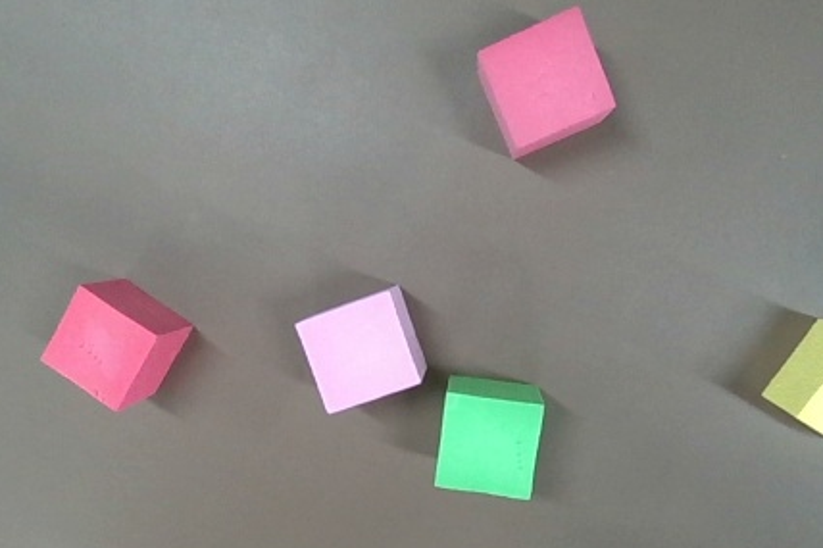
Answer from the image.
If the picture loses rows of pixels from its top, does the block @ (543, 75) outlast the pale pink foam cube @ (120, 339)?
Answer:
no
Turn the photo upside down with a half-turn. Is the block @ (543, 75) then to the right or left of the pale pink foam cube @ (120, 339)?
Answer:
left
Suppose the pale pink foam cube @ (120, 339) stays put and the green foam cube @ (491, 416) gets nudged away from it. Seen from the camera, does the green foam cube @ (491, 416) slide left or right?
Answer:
right
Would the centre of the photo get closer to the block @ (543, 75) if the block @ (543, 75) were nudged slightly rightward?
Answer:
no
